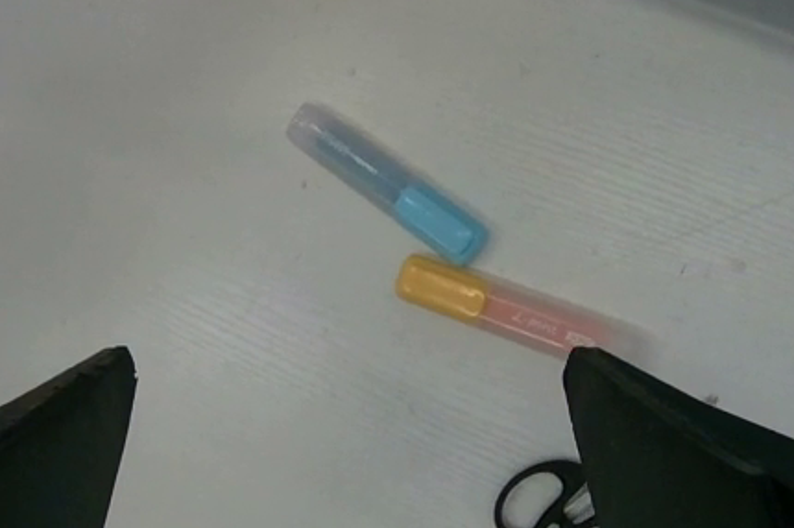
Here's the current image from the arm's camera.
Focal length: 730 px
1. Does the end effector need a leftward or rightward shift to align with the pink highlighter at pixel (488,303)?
Right
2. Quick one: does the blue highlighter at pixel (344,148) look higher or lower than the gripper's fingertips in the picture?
Higher
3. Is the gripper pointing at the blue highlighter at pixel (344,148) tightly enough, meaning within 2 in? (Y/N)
N
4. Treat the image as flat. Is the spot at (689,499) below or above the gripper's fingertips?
Below
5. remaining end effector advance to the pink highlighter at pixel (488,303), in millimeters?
130 mm
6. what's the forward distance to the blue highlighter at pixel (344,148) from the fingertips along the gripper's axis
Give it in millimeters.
212 mm
